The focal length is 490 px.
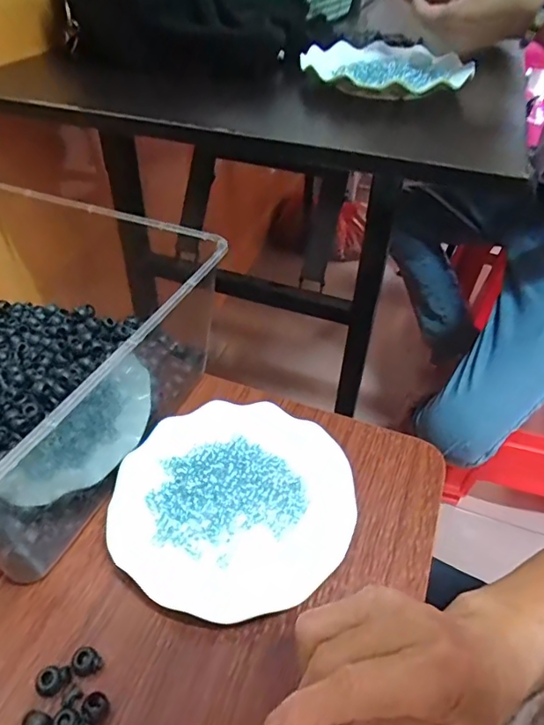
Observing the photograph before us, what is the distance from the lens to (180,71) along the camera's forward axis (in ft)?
1.946

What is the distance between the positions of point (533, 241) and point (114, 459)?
67.2 cm

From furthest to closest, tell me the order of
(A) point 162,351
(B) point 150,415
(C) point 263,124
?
(C) point 263,124 > (A) point 162,351 > (B) point 150,415

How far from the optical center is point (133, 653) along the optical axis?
0.328m

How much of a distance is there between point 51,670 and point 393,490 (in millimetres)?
281

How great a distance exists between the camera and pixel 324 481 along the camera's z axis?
1.319 ft

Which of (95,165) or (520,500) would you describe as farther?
(520,500)

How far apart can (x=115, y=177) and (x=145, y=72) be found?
0.435 ft

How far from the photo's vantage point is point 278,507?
0.395m

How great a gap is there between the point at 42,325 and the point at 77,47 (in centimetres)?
35.5

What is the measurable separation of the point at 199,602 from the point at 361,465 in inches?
7.35

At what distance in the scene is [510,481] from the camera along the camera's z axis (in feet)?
3.113

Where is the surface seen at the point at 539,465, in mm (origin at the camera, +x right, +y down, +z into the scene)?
(493, 191, 911)

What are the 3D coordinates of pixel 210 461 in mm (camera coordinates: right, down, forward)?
(-51, 83, 415)

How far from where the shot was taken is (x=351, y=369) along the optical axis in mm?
724

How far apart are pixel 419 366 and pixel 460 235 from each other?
27.98 inches

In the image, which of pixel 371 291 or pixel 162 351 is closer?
pixel 162 351

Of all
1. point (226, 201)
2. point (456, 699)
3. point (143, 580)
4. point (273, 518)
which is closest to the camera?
point (456, 699)

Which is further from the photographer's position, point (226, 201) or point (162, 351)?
point (226, 201)

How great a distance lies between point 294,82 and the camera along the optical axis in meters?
0.618

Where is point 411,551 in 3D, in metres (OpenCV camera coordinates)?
(0.108, 0.147, 0.384)

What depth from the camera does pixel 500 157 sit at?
0.582 metres

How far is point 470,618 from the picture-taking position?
26.4 cm
